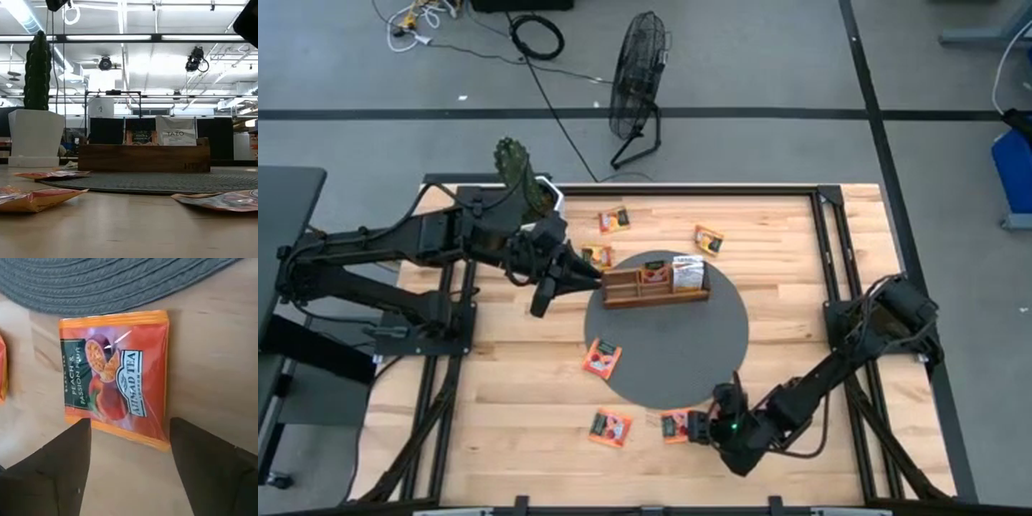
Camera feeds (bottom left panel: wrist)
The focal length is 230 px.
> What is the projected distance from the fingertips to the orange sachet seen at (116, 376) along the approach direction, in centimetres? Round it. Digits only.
1
